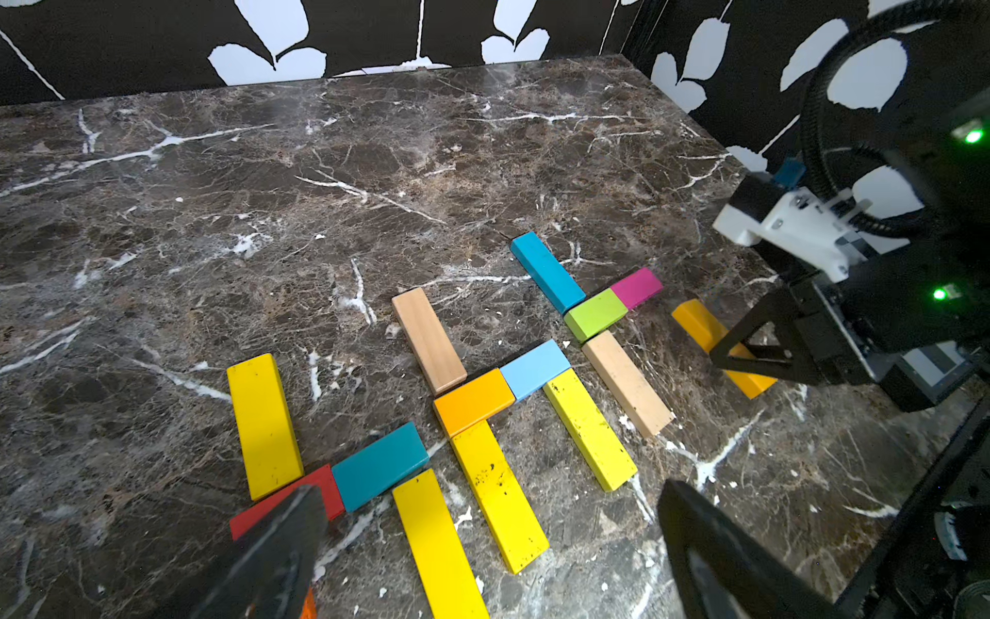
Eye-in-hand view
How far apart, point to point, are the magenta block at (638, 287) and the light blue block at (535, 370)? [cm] 15.5 cm
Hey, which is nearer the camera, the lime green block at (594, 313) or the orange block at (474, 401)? The orange block
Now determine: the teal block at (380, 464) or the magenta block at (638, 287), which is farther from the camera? The magenta block
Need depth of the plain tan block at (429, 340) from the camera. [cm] 29.4 cm
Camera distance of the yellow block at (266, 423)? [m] 0.239 m
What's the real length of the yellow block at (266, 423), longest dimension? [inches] 3.5 in
